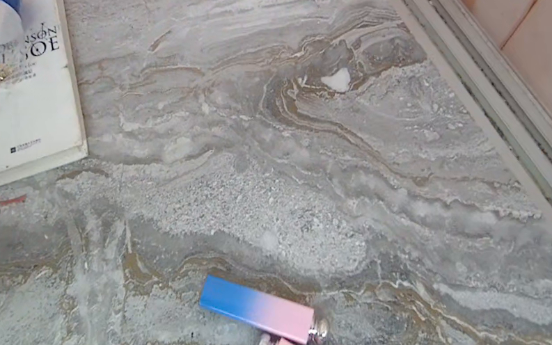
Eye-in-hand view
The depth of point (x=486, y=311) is 0.309 metres.
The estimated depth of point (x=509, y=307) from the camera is 0.310 metres.
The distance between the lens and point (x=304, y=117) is 0.356 metres.
